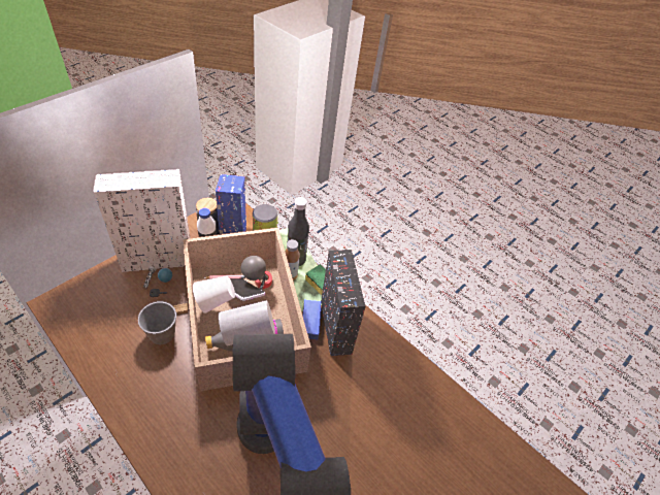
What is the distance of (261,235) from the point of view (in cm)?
130.9

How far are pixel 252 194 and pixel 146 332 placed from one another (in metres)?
1.81

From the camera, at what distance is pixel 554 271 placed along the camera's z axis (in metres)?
2.68

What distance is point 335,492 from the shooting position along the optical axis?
67.7 cm

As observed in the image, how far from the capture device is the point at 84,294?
4.081 ft

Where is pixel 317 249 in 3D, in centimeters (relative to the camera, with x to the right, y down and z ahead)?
(-7.3, 0.8, 260.4)

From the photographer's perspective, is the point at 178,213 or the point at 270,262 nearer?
the point at 178,213

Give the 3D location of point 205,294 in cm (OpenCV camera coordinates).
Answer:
(-30.7, 11.6, 116.0)

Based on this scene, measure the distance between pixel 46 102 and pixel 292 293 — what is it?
0.76 metres

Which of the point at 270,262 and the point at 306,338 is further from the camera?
the point at 270,262

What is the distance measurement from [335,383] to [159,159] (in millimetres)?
884

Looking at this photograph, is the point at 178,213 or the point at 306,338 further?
the point at 178,213

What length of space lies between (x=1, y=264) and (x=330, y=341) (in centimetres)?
95.1

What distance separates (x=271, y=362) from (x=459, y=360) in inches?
66.51

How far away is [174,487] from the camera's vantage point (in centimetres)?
96.5

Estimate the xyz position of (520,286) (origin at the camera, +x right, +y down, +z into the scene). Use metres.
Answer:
(0.989, 0.202, 2.582)

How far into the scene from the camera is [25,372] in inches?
77.02

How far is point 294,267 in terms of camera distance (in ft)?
4.29

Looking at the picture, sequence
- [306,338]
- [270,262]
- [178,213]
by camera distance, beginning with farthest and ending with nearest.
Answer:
[270,262] > [178,213] > [306,338]

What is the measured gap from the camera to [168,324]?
120.9cm

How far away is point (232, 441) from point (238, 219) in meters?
0.60

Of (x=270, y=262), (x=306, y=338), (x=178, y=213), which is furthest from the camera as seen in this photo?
(x=270, y=262)

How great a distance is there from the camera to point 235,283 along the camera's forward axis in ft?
4.20
